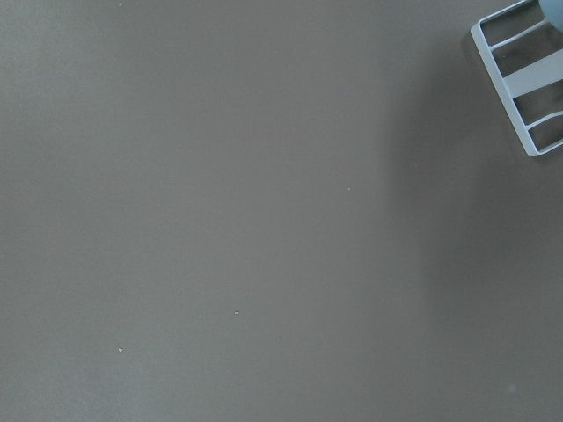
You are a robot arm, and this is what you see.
[request] How far does the surface at (544, 199) lie from the point of view of this shot? Roughly is fine.
[reply] 38 cm
[request] How far does the surface at (330, 363) lie from the point of view of this shot? Roughly is fine.
[reply] 37 cm
[request] How far does the surface at (347, 92) lie from the point of view of this shot? Roughly is fine.
[reply] 37 cm
